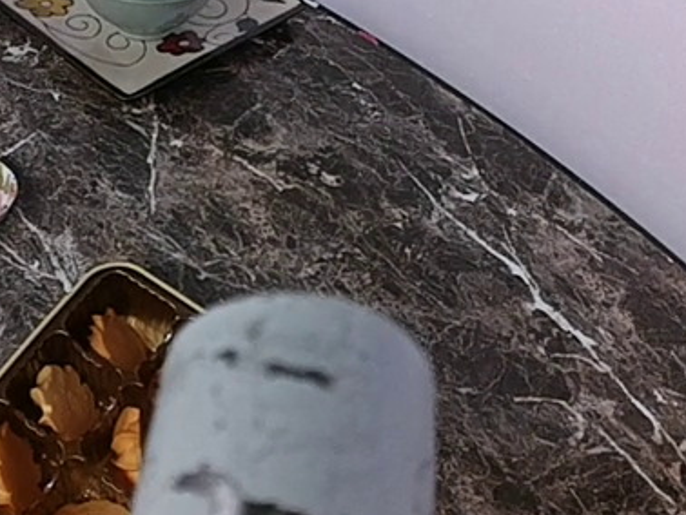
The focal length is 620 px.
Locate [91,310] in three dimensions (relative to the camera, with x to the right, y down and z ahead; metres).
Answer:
(-0.120, 0.026, 0.281)

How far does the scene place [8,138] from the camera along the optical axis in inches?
14.70

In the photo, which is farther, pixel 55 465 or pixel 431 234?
pixel 431 234

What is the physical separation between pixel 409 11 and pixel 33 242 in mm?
384

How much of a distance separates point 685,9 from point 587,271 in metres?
0.218

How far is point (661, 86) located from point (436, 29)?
0.206m

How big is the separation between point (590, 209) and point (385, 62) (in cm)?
21.8

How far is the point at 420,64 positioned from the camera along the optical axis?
56.9cm

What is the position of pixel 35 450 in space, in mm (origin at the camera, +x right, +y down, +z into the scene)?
(-133, 86, 240)

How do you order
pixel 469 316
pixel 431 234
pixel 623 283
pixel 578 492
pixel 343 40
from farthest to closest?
pixel 343 40
pixel 623 283
pixel 431 234
pixel 469 316
pixel 578 492

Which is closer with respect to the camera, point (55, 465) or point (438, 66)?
point (55, 465)

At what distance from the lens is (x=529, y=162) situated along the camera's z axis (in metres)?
0.509

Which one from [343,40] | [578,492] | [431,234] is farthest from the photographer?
[343,40]

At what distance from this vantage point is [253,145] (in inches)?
16.93

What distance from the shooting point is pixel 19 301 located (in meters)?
0.316

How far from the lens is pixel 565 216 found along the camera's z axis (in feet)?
1.592

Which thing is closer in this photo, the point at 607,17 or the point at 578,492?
the point at 578,492

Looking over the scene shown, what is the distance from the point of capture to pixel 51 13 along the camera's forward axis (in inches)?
17.20

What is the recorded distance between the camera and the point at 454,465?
0.341 m

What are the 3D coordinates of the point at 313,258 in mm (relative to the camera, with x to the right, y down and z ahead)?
(-19, 1, 391)

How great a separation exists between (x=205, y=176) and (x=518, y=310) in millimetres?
230

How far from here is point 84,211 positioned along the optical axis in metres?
0.361

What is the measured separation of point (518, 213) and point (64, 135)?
0.339 meters
